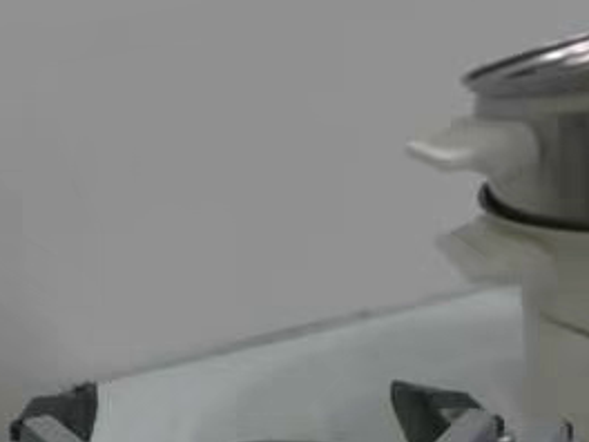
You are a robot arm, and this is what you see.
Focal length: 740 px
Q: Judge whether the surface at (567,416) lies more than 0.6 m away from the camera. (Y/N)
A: N
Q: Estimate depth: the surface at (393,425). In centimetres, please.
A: It's 51.6 cm away.
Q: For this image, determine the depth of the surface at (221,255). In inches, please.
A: About 27.9 in from the camera.
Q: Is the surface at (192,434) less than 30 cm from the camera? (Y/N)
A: N
